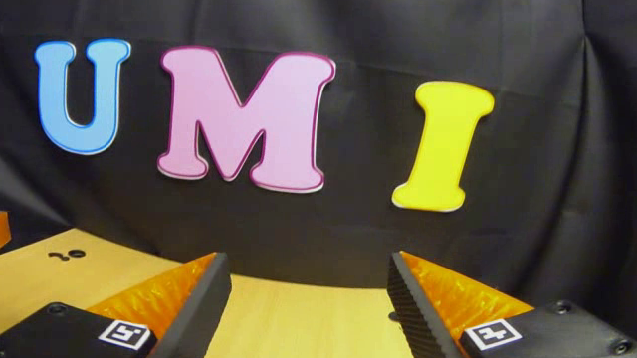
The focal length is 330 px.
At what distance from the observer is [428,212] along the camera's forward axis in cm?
74.0

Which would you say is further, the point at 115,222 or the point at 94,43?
the point at 115,222

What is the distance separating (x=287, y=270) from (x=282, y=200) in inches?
9.70

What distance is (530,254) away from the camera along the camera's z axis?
0.775m

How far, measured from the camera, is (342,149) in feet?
2.232

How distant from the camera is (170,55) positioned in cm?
58.7

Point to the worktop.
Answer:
(317, 347)

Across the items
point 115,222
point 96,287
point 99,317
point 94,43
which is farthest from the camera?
point 115,222

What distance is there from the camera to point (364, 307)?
0.753 meters

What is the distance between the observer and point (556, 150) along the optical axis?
26.27 inches

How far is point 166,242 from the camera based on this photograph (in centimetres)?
80.5

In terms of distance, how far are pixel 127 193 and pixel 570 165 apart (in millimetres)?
1177

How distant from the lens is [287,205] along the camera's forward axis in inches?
28.88

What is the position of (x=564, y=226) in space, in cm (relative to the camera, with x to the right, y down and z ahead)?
(67.4, 19.2, 68.9)

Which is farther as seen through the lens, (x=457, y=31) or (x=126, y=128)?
(x=126, y=128)

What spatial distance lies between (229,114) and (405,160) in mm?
399

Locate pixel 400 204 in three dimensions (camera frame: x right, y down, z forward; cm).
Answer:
(19.0, 7.2, 72.9)

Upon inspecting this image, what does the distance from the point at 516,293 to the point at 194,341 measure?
1.003 metres
